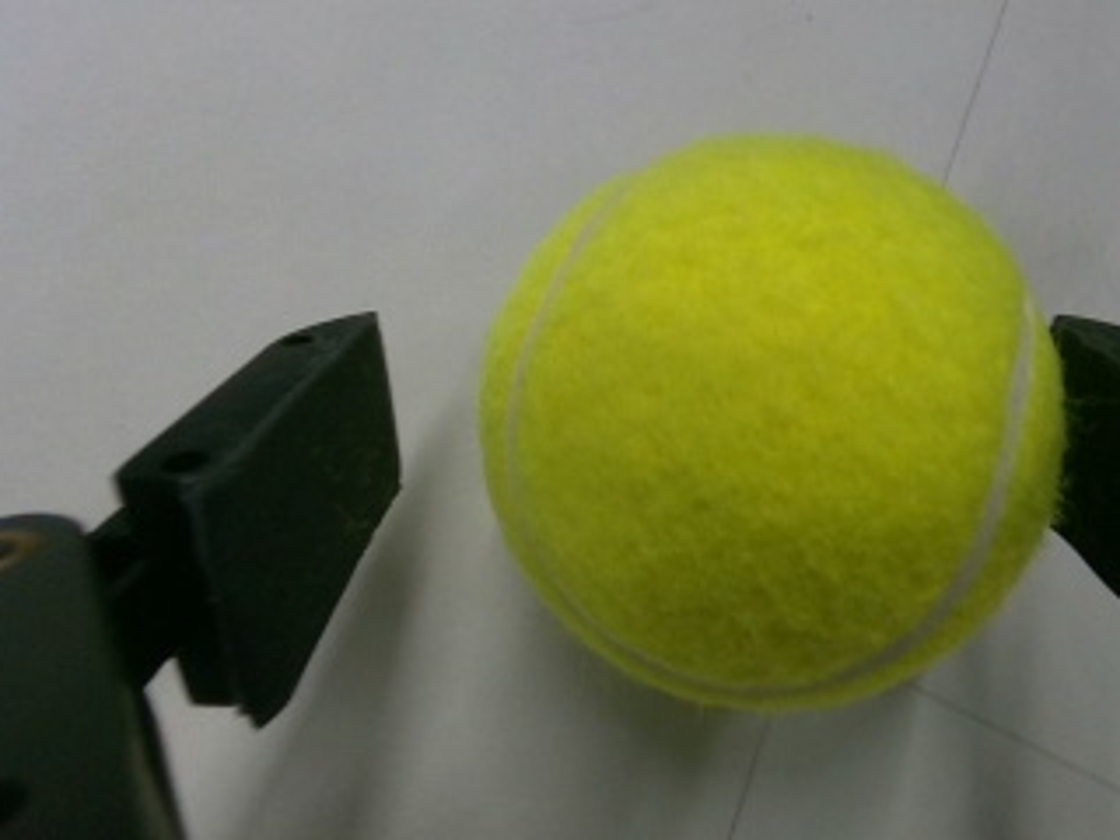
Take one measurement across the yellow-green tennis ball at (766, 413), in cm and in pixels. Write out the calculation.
Physical size ≈ 5.6 cm
Endpoints: (644, 169), (898, 676)
Size in pixels = sqrt((898 - 644)^2 + (676 - 169)^2) = 567 px
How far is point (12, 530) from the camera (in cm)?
6.5
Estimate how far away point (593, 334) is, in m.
0.067
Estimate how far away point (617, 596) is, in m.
0.071
